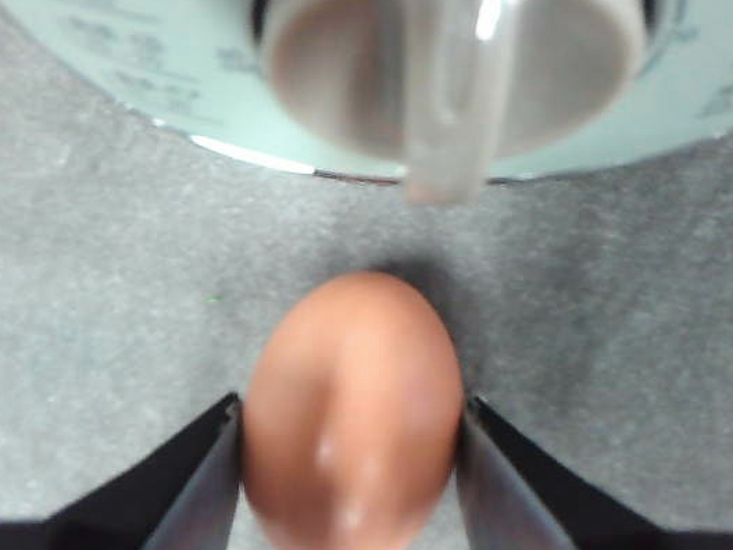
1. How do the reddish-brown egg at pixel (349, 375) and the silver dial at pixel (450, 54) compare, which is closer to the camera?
It's the silver dial.
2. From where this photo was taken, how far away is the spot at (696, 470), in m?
0.135 m from the camera.
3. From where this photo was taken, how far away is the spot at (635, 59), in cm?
About 6.4 cm.
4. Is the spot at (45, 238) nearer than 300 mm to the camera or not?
Yes.
